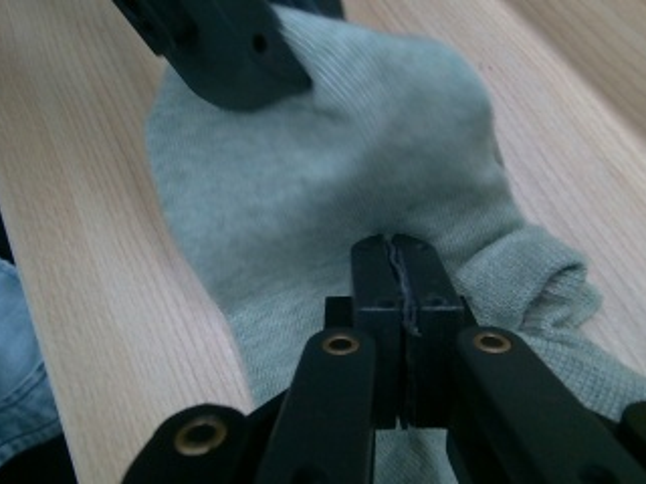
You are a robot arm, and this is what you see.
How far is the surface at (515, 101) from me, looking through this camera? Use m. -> 0.129 m
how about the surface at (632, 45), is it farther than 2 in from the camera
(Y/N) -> Y
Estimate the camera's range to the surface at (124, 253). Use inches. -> 5.2 in
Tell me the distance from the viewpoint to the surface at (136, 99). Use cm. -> 15.0 cm
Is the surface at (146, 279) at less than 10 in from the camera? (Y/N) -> Y
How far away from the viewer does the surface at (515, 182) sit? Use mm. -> 120 mm
